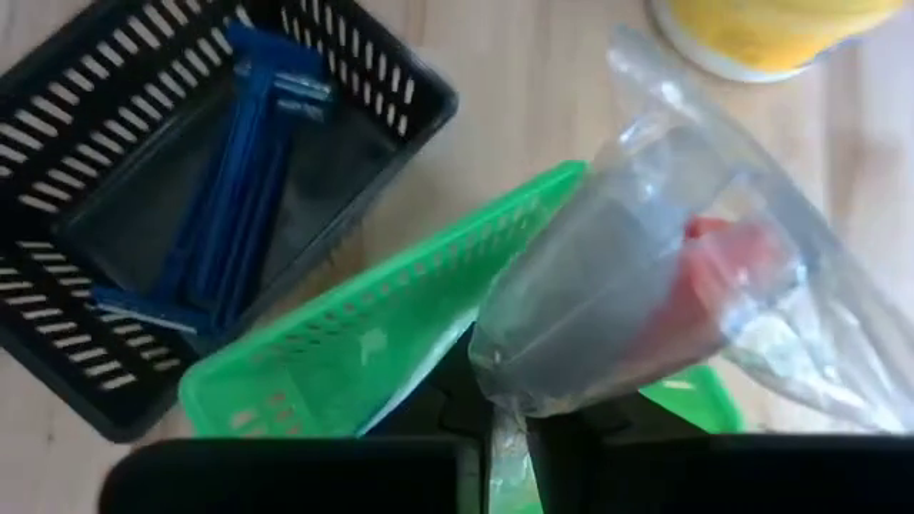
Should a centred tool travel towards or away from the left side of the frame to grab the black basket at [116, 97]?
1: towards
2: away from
1: towards
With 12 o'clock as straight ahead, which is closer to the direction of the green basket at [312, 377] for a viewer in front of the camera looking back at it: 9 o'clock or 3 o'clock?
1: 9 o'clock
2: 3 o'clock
2: 3 o'clock
